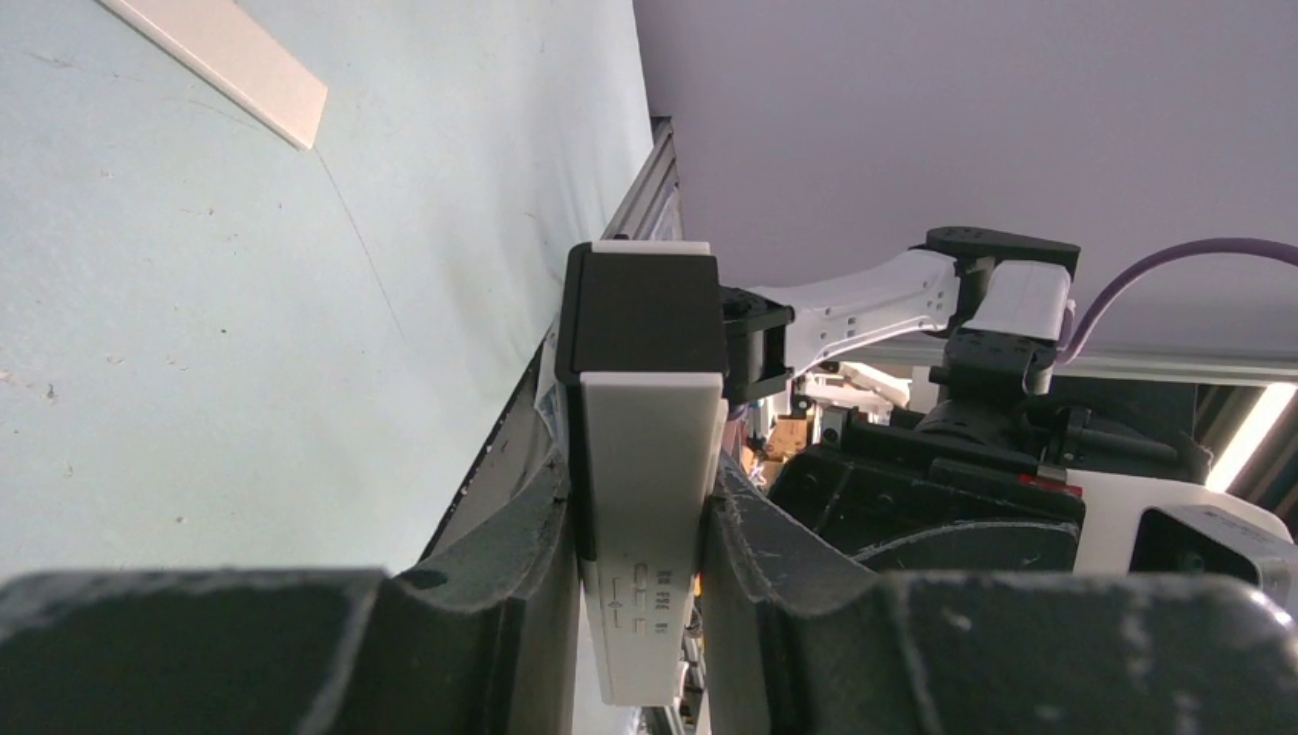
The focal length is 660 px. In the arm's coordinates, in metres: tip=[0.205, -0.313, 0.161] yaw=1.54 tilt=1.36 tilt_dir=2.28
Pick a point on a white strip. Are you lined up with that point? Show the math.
White strip: pixel (204, 31)
Spot straight below the gripper: (138, 412)
Error right in the image ≈ 0.030 m
Error up in the image ≈ 0.116 m
Image right, in the arm's axes = (cos(yaw), sin(yaw)) = (cos(1.54), sin(1.54)) = (0.031, 1.000)
Image up, in the arm's axes = (-sin(yaw), cos(yaw)) = (-1.000, 0.031)
Move = error right · image right + error up · image up = 0.030 · (0.031, 1.000) + 0.116 · (-1.000, 0.031) = (-0.115, 0.034) m
New position = tip + move = (0.205, -0.313) + (-0.115, 0.034) = (0.090, -0.279) m
Distance to move = √((-0.115)² + 0.034²) = 0.120 m
Lined up (within 0.02 m)? 0.120 ≥ 0.02, so no
